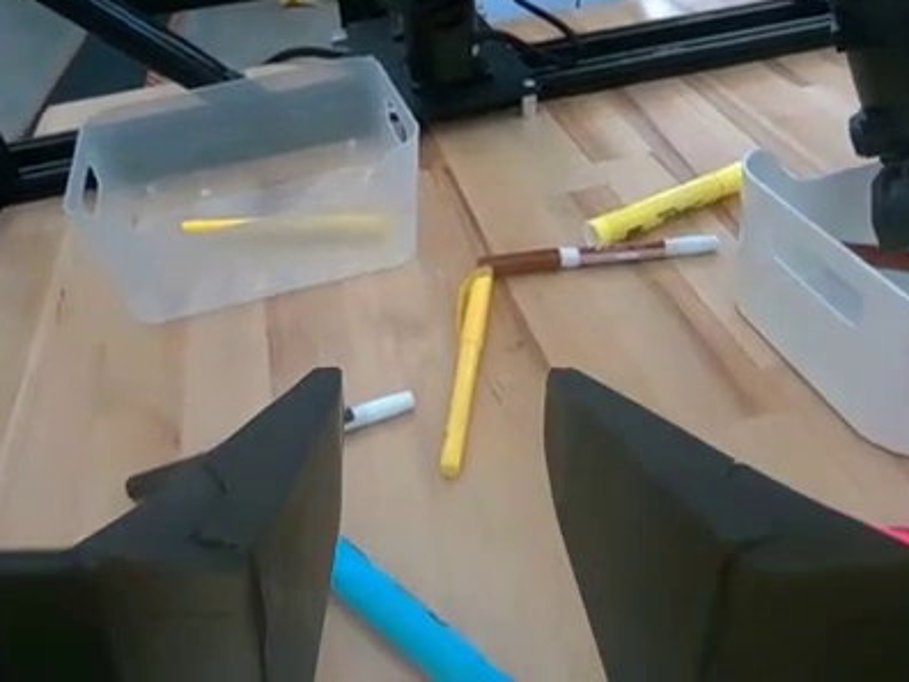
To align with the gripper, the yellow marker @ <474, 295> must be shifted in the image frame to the left.
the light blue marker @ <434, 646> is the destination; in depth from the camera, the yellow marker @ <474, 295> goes closer
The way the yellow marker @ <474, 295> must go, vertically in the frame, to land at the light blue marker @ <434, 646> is down.
